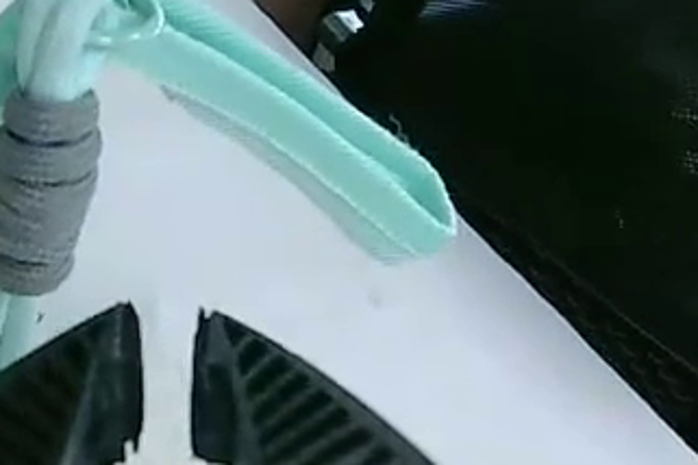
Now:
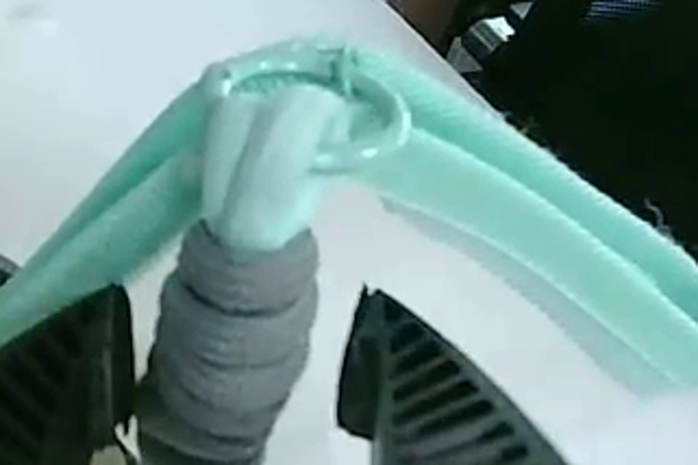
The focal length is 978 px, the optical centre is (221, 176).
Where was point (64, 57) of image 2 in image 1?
out of view
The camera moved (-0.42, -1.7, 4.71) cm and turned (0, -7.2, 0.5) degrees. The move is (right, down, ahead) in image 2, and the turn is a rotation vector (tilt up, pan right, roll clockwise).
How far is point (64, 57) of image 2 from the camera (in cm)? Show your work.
Match in image 1: out of view, so can't triangulate
Estimated depth ~ 43.6 cm
